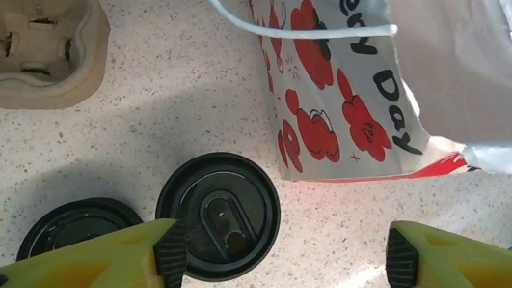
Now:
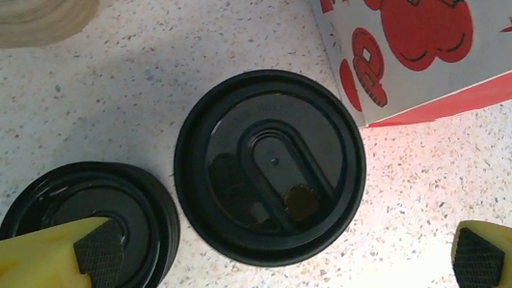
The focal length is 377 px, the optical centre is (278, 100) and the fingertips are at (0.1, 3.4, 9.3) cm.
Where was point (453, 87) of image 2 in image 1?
[334, 175]
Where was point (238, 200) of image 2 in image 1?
[196, 239]
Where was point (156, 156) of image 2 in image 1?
[134, 192]
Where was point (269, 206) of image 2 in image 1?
[215, 243]
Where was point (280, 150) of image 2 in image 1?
[226, 208]
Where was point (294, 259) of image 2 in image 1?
[230, 276]
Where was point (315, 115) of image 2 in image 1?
[250, 188]
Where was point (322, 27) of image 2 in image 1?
[268, 101]
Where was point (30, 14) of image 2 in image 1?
[59, 95]
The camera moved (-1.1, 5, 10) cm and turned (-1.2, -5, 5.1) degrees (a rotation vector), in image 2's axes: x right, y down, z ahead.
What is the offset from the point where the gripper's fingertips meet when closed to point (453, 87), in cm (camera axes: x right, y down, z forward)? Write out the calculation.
In image 1: (334, 175)
Lens distortion: small
With the camera's turn undone = (334, 175) rotated by (1.2, 5, -5.1) degrees = (374, 161)
Parallax in x = 374 - 453 = -79 px
Pixels from centre = 374 - 278 = 96 px
Depth = (focal length * move right - pixels from centre * move ahead) / parallax = (377 * (-1.1) - 96 * 10) / (-79) = (-414.7 - 960) / (-79) = -1374.7 / (-79) = 17.4 cm
Right of the camera = (x - centre x) * depth / focal length = (453 - 278) * 17.4 / 377 = 8.1 cm
Down from the camera = (y - centre y) * depth / focal length = (87 - 100) * 17.4 / 377 = -0.6 cm
Offset = (right, down, depth) - fingertips = (8.1, -0.6, 17.4) - (0.1, 3.4, 9.3) = (8.0, -4.0, 8.1) cm
Between the fingers? no
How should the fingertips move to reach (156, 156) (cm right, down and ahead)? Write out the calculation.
In image 1: (134, 192)
Lens distortion: small
With the camera's turn undone = (134, 192) rotated by (1.2, 5, -5.1) degrees = (179, 192)
Parallax in y = 192 - 156 = 36 px
Pixels from centre = 192 - 100 = 92 px
Depth = (focal length * move down - pixels from centre * move ahead) / parallax = (377 * 5 - 92 * 10) / 36 = (1885 - 920) / 36 = 965 / 36 = 26.8 cm
Right of the camera = (x - centre x) * depth / focal length = (156 - 278) * 26.8 / 377 = -8.7 cm
Down from the camera = (y - centre y) * depth / focal length = (156 - 100) * 26.8 / 377 = 4.0 cm
Offset = (right, down, depth) - fingertips = (-8.7, 4.0, 26.8) - (0.1, 3.4, 9.3) = (-8.8, 0.6, 17.5) cm
Between the fingers? no
